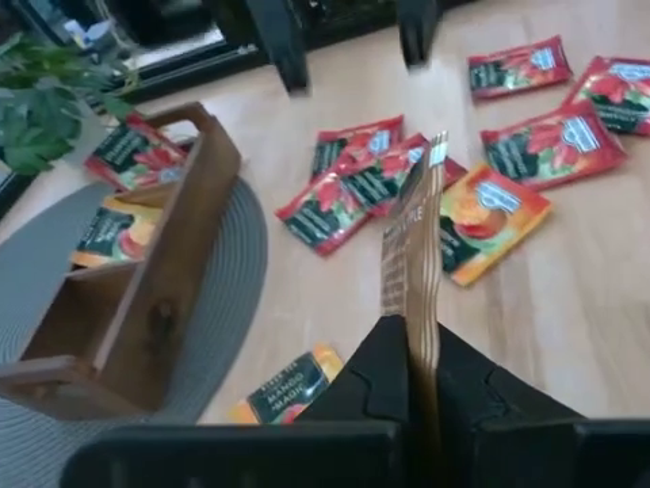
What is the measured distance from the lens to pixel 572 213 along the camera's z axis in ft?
0.796

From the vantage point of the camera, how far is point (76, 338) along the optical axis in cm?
31.0

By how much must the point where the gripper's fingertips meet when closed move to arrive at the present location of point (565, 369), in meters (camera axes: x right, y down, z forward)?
(0.091, 0.037, 0.083)

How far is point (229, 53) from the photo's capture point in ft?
1.843

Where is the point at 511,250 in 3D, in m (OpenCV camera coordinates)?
(0.107, 0.003, 0.243)

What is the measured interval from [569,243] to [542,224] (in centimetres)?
2.0

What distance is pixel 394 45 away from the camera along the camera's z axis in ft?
1.503

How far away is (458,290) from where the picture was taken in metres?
0.241

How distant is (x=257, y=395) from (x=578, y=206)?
21.3 cm

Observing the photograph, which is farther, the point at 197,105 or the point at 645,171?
the point at 197,105

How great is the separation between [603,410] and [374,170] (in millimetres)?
208

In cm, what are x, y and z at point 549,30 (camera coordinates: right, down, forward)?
(19.6, -18.7, 36.8)

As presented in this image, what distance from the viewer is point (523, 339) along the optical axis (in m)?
0.208

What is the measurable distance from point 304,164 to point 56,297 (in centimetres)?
20.5

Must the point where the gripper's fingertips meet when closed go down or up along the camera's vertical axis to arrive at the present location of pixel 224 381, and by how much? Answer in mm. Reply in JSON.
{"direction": "down", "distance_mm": 62}

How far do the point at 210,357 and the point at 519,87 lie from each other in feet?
0.973

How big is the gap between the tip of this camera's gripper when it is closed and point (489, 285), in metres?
0.146

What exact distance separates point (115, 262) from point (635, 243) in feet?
1.072

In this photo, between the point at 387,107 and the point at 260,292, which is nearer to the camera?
the point at 260,292

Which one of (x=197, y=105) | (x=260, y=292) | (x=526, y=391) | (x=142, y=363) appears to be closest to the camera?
(x=526, y=391)

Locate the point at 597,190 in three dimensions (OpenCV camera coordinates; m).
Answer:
(0.161, -0.032, 0.246)

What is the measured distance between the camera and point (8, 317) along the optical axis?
1.311ft

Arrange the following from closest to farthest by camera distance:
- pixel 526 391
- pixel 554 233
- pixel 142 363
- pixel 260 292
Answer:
pixel 526 391, pixel 554 233, pixel 142 363, pixel 260 292

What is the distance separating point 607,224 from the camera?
9.02 inches

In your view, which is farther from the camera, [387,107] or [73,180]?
[73,180]

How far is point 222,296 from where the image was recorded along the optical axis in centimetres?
31.1

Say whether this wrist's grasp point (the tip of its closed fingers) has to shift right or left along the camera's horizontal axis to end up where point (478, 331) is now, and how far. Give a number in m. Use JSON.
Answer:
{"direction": "right", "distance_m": 0.061}
